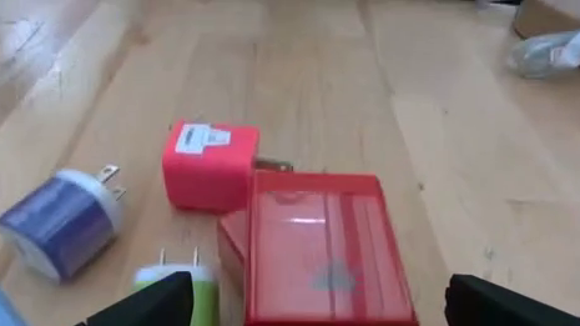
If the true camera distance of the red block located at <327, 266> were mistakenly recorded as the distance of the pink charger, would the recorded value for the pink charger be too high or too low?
Too low.
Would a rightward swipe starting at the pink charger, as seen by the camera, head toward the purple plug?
No.
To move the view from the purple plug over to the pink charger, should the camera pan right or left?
Right.
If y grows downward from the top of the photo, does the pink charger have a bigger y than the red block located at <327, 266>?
No.
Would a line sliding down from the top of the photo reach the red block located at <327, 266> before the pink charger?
No.
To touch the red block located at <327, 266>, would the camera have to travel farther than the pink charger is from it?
No.
